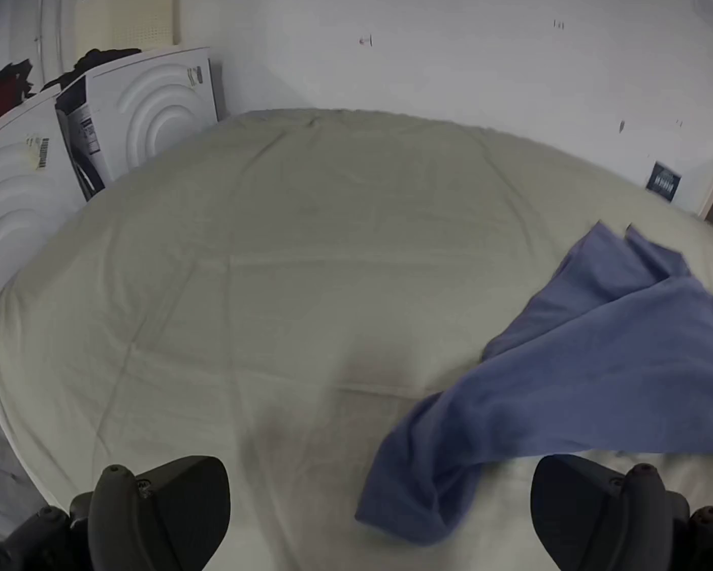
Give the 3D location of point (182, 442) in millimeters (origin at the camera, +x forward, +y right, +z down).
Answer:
(161, -127, 105)

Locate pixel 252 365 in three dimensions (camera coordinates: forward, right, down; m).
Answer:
(0.209, -0.081, 0.060)

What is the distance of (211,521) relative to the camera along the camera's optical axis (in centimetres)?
5.9

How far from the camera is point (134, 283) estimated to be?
10.91 inches

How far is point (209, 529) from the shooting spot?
5.7 cm

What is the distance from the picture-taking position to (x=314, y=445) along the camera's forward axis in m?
0.166

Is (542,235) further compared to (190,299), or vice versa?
(542,235)

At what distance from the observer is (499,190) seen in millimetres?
451

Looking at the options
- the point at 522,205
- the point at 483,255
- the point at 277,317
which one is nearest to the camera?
the point at 277,317

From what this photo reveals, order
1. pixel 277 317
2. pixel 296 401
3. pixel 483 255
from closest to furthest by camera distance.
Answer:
pixel 296 401, pixel 277 317, pixel 483 255

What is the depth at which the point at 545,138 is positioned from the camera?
83.2 centimetres

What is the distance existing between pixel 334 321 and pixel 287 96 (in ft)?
3.760

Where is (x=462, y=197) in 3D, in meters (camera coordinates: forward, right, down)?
(0.412, 0.158, -0.138)

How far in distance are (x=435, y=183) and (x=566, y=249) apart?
229mm

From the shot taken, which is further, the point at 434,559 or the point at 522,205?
the point at 522,205

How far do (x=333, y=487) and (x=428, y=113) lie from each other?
1.115m

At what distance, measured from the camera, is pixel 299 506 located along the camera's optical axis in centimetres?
13.7

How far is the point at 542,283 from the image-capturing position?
0.277 m

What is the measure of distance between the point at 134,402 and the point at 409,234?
32.3 cm

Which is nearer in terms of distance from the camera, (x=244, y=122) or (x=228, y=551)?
(x=228, y=551)

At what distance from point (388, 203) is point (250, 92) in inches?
42.94

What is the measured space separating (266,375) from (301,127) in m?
0.731

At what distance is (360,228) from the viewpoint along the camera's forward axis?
337 millimetres
